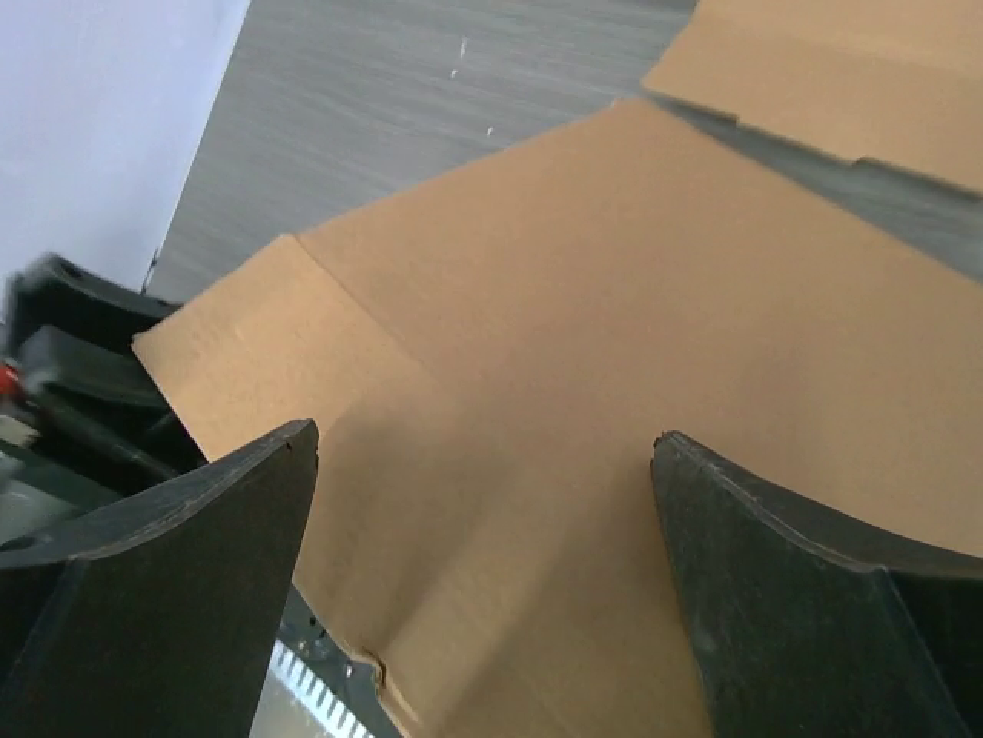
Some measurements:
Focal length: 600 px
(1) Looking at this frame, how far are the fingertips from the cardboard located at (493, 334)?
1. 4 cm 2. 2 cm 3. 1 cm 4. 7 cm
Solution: 1
